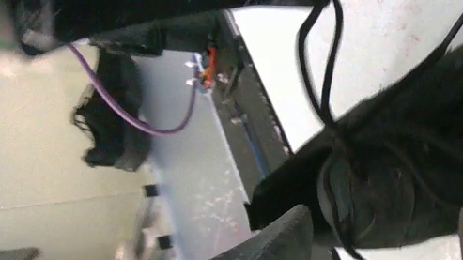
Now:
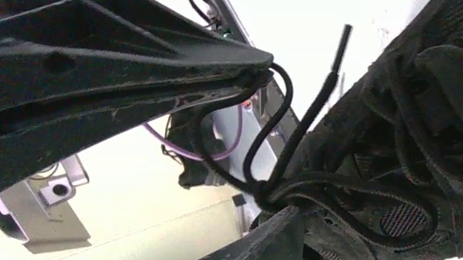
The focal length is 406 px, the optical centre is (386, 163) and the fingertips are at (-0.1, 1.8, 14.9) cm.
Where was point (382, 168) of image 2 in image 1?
out of view
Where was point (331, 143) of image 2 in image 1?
[419, 104]
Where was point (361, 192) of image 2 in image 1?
[442, 152]
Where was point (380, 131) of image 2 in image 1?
out of view
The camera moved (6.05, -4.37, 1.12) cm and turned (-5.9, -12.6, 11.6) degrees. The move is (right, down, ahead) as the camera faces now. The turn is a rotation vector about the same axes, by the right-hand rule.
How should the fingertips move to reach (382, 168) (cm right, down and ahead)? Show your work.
In image 1: out of view, so can't triangulate
Depth by eye ≈ 14.2 cm
Right of the camera = (x - centre x) × depth / focal length = (382 - 386) × 14.2 / 406 = -0.1 cm
Down from the camera = (y - centre y) × depth / focal length = (168 - 163) × 14.2 / 406 = 0.2 cm
From the fingertips = (right, down, depth) - fingertips = (-0.1, 0.2, 14.2) - (-0.1, 1.8, 14.9) = (0.0, -1.6, -0.7) cm
Would closing now pinch that exact spot? maybe
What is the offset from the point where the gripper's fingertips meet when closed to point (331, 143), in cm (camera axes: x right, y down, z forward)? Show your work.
In image 1: (419, 104)
Lens distortion: small
With the camera's turn undone = (419, 104) rotated by (5.9, 12.6, -11.6) degrees = (495, 42)
Disparity in x = 495 - 331 = 164 px
Pixels from centre = 495 - 386 = 109 px
Depth = (focal length × move right - pixels from centre × move ahead) / disparity = (406 × 6.05 - 109 × 1.12) / 164 = (2456.3 - 122.08) / 164 = 2334.22 / 164 = 14.2 cm
Right of the camera = (x - centre x) × depth / focal length = (331 - 386) × 14.2 / 406 = -1.9 cm
Down from the camera = (y - centre y) × depth / focal length = (143 - 163) × 14.2 / 406 = -0.7 cm
From the fingertips = (right, down, depth) - fingertips = (-1.9, -0.7, 14.2) - (-0.1, 1.8, 14.9) = (-1.8, -2.5, -0.7) cm
Would closing now pinch that exact spot? no
